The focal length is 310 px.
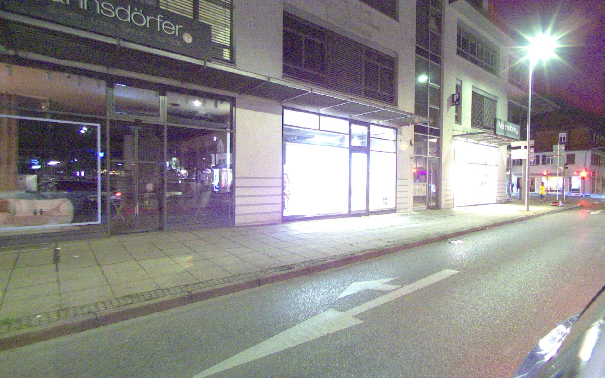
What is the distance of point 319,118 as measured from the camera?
12019mm

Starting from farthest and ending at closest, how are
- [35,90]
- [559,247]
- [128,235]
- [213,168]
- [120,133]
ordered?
[120,133], [213,168], [35,90], [559,247], [128,235]

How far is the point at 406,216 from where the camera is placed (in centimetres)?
1197

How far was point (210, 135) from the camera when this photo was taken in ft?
40.5

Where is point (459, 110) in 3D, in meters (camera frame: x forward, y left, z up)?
(17.20, -8.88, 3.98)

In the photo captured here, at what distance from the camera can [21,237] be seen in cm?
593

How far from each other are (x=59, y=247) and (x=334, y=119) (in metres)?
9.26

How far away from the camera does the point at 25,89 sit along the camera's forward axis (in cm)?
805

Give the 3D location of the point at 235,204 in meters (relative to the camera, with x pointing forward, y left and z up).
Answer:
(8.68, 1.74, -0.52)

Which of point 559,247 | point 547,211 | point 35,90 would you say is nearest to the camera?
point 559,247

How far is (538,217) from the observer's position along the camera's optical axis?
13.6 metres

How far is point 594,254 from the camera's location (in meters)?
6.58

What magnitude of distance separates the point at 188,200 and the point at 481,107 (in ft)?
60.4

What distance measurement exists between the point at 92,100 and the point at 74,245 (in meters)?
5.08

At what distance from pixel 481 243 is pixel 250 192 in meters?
6.12

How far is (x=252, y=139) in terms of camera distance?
29.6 feet

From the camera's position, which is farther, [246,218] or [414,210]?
[414,210]

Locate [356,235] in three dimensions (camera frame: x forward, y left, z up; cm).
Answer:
(783, -145, -122)

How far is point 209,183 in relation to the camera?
35.4ft

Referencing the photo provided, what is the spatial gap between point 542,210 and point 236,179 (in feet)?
51.0

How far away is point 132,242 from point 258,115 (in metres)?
4.70

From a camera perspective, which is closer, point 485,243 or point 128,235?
point 128,235
